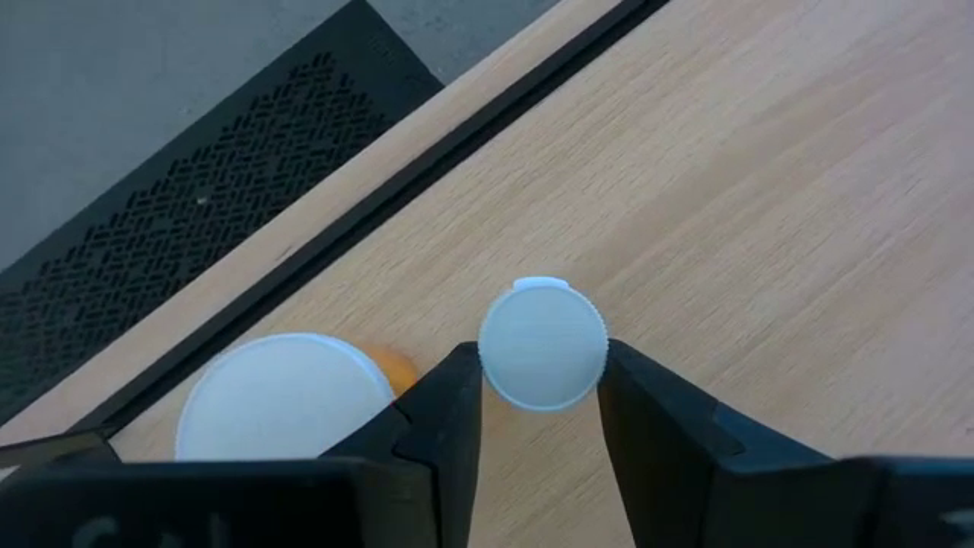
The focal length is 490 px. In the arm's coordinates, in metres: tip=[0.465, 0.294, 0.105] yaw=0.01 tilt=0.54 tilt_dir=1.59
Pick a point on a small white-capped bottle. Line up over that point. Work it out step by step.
Small white-capped bottle: pixel (544, 343)
Where the gripper would land: (537, 364)
Offset right in the image ≈ 0.000 m
Offset up in the image ≈ 0.003 m
Image right, in the arm's axes = (cos(yaw), sin(yaw)) = (cos(0.01), sin(0.01)) = (1.000, 0.010)
Image up, in the arm's axes = (-sin(yaw), cos(yaw)) = (-0.010, 1.000)
Move = offset right × image right + offset up × image up = 0.000 × (1.000, 0.010) + 0.003 × (-0.010, 1.000) = (0.000, 0.003) m
Goal = tip + move = (0.465, 0.294) + (0.000, 0.003) = (0.465, 0.297) m
Length of the move = √(0.000² + 0.003²) = 0.003 m
Already lined up (within 0.02 m)? 0.003 < 0.02, so yes
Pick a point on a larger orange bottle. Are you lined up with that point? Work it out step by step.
Larger orange bottle: pixel (282, 399)
Where the gripper would land: (537, 364)
Offset right in the image ≈ -0.052 m
Offset up in the image ≈ -0.007 m
Image right, in the arm's axes = (cos(yaw), sin(yaw)) = (cos(0.01), sin(0.01)) = (1.000, 0.010)
Image up, in the arm's axes = (-sin(yaw), cos(yaw)) = (-0.010, 1.000)
Move = offset right × image right + offset up × image up = -0.052 × (1.000, 0.010) + (-0.007) × (-0.010, 1.000) = (-0.052, -0.008) m
Goal = tip + move = (0.465, 0.294) + (-0.052, -0.008) = (0.413, 0.286) m
Length of the move = √((-0.052)² + (-0.008)²) = 0.053 m
Lined up (within 0.02 m)? 0.053 ≥ 0.02, so no
